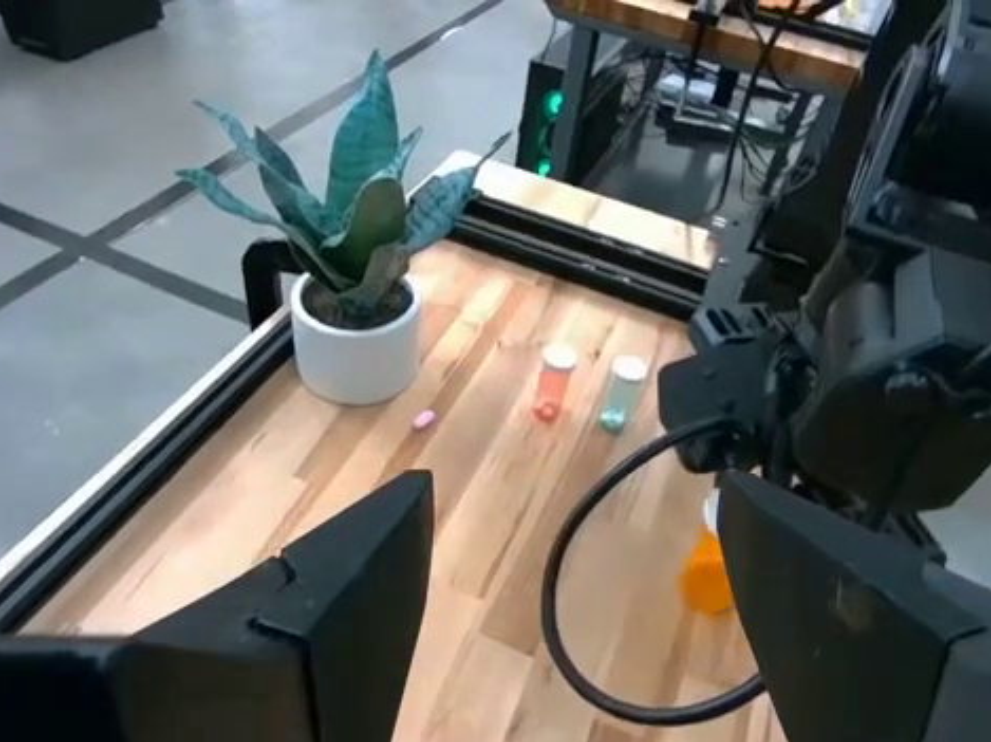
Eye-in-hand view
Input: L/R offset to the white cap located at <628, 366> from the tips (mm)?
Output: Roughly 70 millimeters to the right for the white cap located at <628, 366>.
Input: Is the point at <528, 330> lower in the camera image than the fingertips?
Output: No.
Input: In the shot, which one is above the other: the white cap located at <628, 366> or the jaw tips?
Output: In the shot, the white cap located at <628, 366> is above the jaw tips.
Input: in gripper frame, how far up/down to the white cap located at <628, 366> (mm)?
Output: The gripper's vertical error to the white cap located at <628, 366>, expressed in its own frame, is 119 millimeters down.
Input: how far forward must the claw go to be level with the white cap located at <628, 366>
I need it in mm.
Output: It's 428 millimeters.
